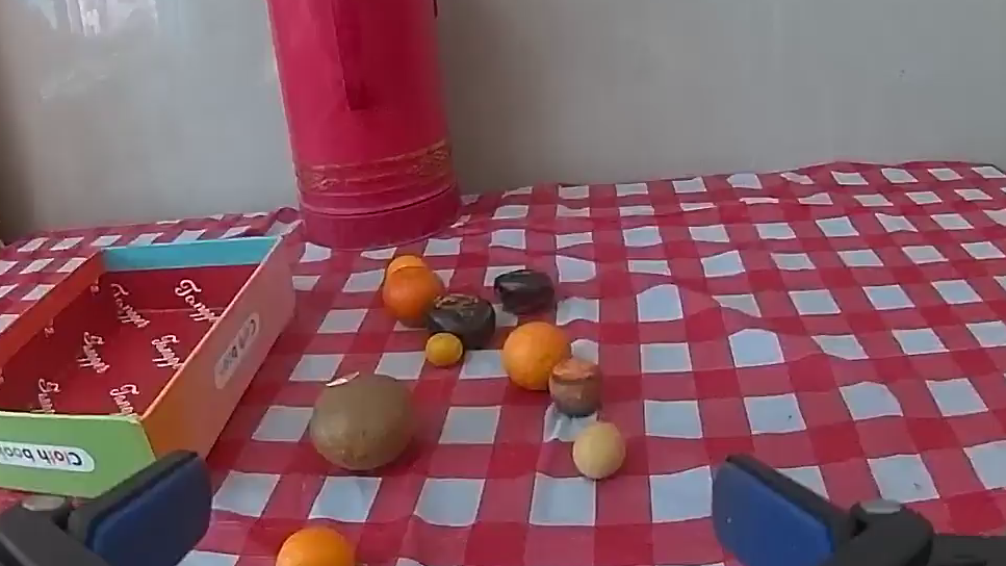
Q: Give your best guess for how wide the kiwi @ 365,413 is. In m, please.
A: 0.052 meters
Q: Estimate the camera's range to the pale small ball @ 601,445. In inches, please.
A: 13.9 inches
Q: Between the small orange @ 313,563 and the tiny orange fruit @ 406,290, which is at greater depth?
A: the tiny orange fruit
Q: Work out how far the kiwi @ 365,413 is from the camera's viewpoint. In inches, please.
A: 14.8 inches
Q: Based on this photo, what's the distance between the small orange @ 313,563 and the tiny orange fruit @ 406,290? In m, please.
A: 0.242 meters
